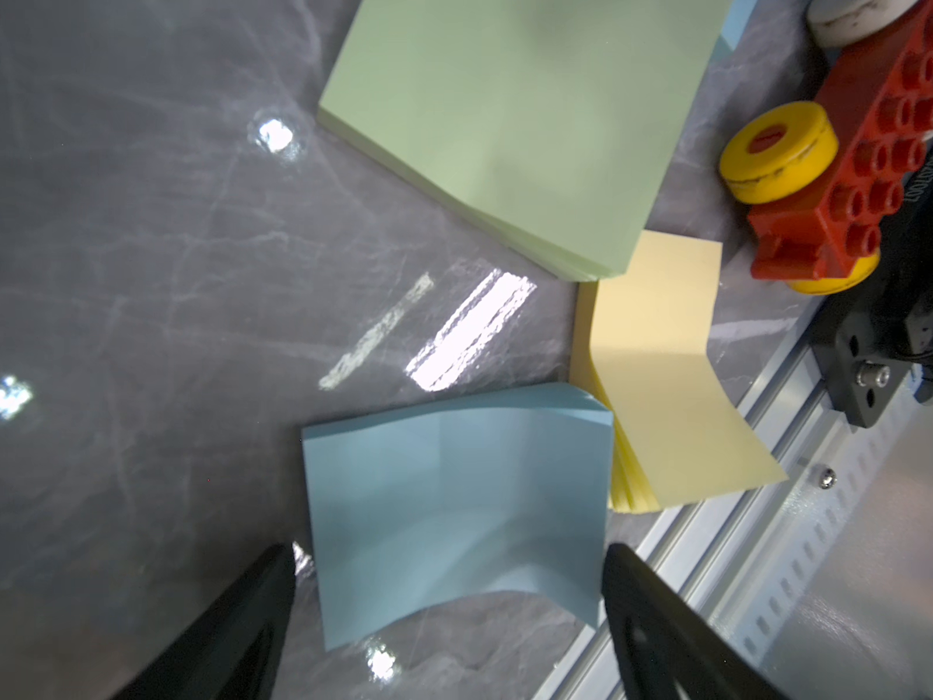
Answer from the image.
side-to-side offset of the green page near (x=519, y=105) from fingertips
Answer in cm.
Right by 1.6 cm.
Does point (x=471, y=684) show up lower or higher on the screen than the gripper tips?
Lower.
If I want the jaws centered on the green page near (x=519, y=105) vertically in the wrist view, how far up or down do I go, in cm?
Up by 9.3 cm.
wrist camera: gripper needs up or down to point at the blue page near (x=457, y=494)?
Up.
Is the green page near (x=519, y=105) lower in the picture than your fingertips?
No.
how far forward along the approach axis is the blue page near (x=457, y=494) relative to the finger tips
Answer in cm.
1.1 cm.
